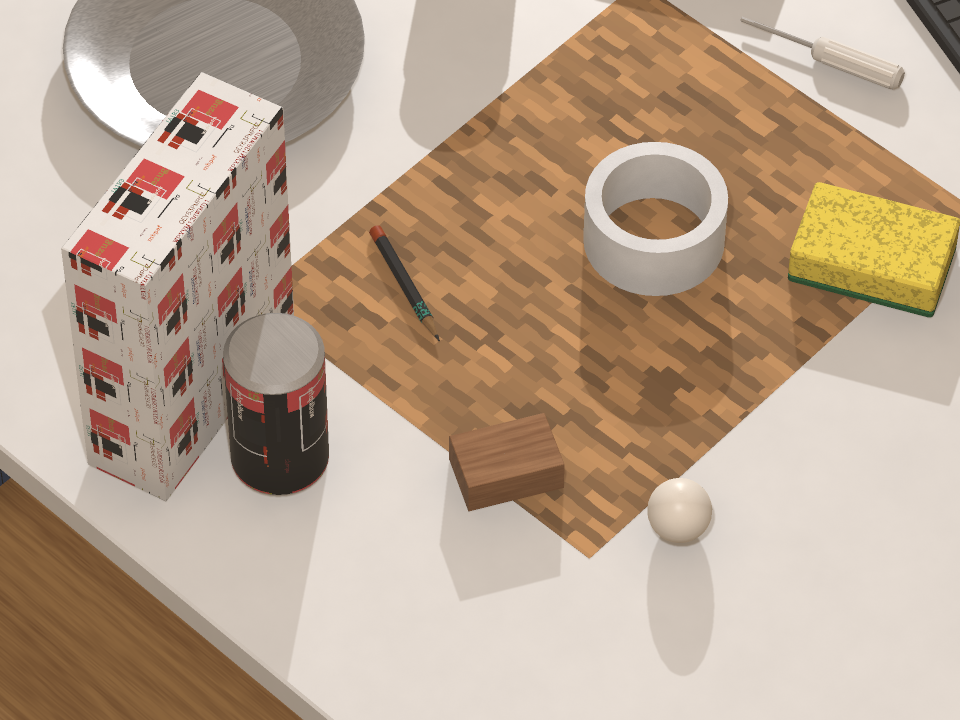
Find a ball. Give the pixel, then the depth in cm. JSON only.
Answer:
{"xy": [679, 510], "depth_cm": 267.4}

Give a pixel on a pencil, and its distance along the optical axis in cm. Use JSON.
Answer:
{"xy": [403, 279], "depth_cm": 282.6}

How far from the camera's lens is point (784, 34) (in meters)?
2.961

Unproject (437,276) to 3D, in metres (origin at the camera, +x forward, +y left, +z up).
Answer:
(2.839, 0.030, 0.058)

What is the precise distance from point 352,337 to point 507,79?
25.8 cm

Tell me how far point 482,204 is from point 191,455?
300mm

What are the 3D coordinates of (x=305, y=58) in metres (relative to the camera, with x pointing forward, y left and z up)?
(2.953, 0.126, 0.218)

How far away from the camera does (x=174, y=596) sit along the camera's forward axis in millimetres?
2686

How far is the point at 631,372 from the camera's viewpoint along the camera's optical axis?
2.790m

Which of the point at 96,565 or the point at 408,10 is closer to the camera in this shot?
the point at 408,10

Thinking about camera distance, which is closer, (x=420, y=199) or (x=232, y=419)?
(x=232, y=419)

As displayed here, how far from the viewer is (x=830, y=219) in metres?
2.829

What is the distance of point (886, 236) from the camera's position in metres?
2.820

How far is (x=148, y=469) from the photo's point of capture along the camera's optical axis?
106.42 inches

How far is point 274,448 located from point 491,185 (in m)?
0.312

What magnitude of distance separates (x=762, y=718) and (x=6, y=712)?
1.227 meters

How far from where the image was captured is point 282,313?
8.759 ft

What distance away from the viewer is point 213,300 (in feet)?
8.699

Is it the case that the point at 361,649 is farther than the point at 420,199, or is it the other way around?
the point at 420,199
